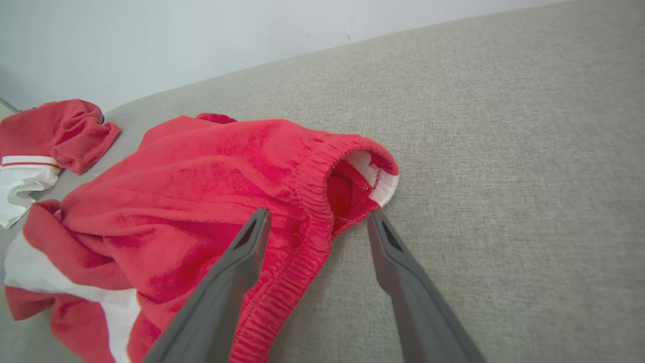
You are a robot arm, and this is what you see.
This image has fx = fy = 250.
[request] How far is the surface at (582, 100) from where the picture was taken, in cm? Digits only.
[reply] 14.7
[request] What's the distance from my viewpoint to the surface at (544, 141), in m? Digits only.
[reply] 0.139
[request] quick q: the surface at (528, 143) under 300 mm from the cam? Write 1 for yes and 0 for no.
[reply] 1
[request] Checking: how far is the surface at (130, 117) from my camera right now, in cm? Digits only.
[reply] 37.5
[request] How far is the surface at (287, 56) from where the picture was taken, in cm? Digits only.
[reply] 59.7
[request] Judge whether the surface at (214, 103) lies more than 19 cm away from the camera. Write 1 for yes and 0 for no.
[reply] 1
